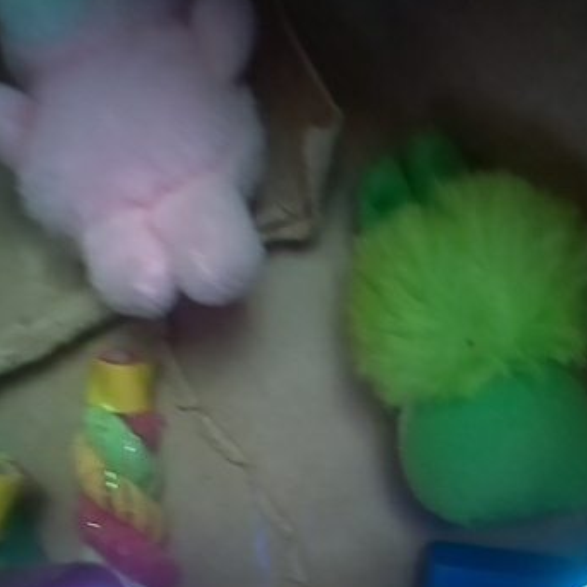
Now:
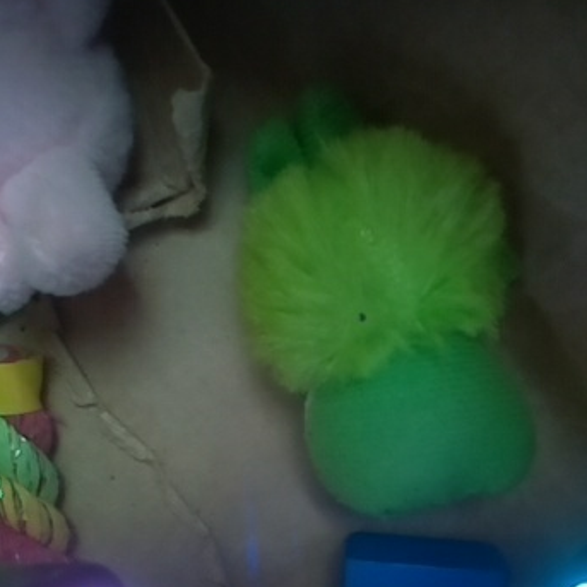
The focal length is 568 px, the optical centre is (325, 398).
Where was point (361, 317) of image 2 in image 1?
[469, 343]
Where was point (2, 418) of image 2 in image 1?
[117, 415]
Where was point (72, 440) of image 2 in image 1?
[173, 440]
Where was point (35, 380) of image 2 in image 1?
[146, 382]
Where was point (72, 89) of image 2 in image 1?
[221, 122]
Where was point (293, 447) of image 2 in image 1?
[377, 459]
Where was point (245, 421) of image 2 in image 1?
[334, 432]
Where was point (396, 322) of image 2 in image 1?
[501, 348]
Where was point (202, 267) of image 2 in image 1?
[303, 288]
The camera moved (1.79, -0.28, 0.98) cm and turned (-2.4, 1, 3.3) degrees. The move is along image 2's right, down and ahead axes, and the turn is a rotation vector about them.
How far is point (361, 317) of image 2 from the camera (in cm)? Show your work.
Match in image 1: (469, 343)
Lens distortion: small
With the camera's turn undone = (469, 343) rotated by (2.4, -1, -3.3) degrees = (455, 311)
Shift in x = 455 - 361 = 94 px
Pixels from centre = 455 - 325 = 130 px
Depth = (focal length * move right - pixels from centre * move ahead) / shift = (568 * 1.79 - 130 * 0.98) / 94 = (1016.72 - 127.4) / 94 = 889.32 / 94 = 9.5 cm
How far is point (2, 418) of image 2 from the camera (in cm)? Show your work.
Match in image 1: (117, 415)
Lens distortion: too large to triangulate
Depth by eye ~ 10.8 cm
